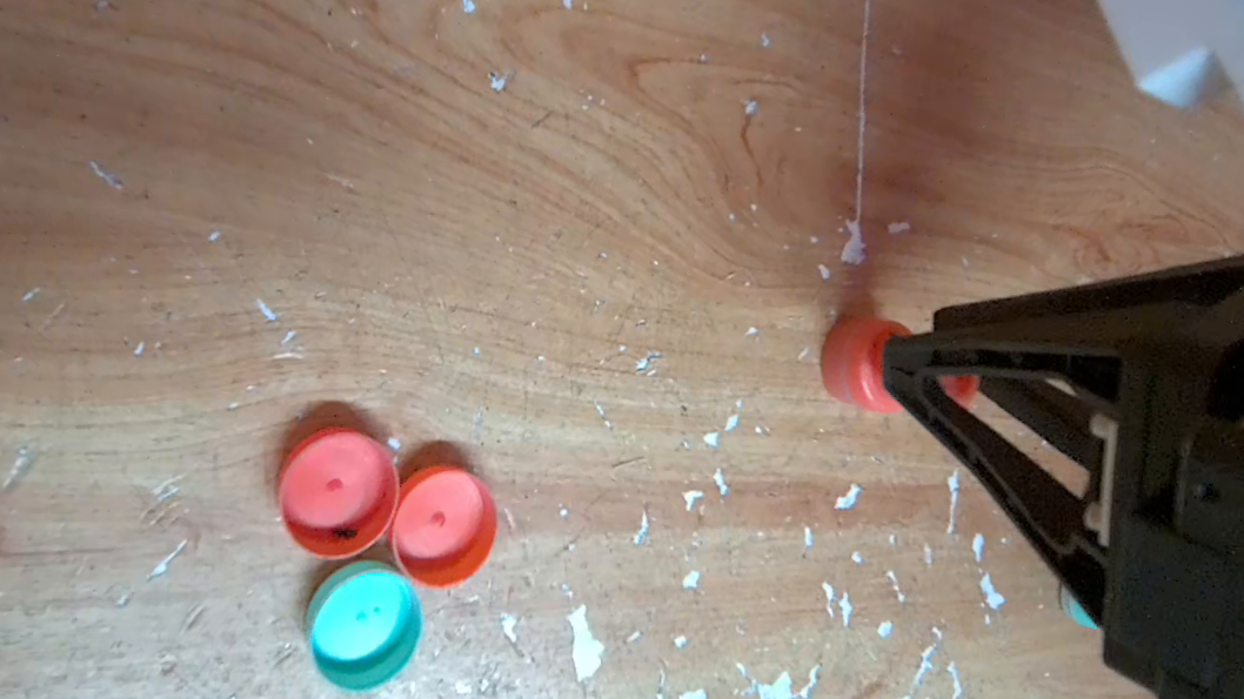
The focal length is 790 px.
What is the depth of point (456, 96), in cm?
18.9
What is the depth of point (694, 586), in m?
0.233
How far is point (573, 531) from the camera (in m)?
0.213
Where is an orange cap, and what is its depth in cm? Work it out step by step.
Position in the image: (334, 488)
Edge pixels: (319, 431), (357, 552)
Apparent size = sqrt((357 - 319)^2 + (552 - 431)^2) = 127 px
True size: about 2.9 cm
Distance = focal length * true size / apparent size = 790 * 2.9 / 127 = 18.0 cm
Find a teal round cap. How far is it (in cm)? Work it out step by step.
Position in the image: (366, 619)
Edge pixels: (340, 569), (387, 681)
Apparent size = sqrt((387 - 340)^2 + (681 - 569)^2) = 121 px
True size: about 2.9 cm
Distance = focal length * true size / apparent size = 790 * 2.9 / 121 = 18.9 cm
